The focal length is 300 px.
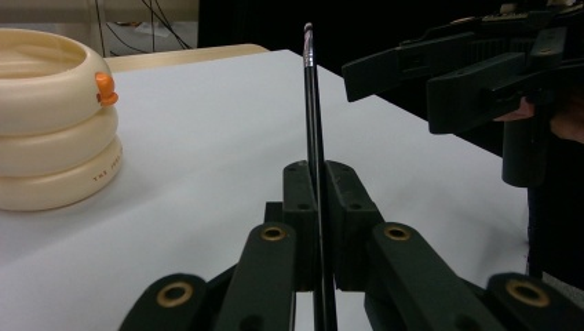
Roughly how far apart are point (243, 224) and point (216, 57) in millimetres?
414

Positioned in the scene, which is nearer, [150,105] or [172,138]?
[172,138]

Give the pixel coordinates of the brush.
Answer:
(313,104)

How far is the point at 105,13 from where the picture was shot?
137.7 cm

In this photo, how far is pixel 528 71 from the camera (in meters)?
0.123

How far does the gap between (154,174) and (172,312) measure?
0.240 metres

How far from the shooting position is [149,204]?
241 mm

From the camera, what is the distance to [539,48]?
128 millimetres

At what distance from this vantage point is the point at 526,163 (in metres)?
0.221

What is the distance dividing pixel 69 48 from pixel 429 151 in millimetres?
421

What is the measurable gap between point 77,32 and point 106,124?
1.633 meters

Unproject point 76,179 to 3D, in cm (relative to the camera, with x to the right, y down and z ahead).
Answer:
(-15.3, 1.0, 21.0)

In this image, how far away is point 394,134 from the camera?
438 millimetres

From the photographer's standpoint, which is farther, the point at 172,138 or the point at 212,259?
the point at 172,138

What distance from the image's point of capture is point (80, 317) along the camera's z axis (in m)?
0.168

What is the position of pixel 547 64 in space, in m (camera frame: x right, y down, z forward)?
(0.103, -0.041, 0.119)

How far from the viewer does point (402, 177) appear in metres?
0.358

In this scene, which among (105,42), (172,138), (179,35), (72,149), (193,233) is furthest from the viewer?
(179,35)
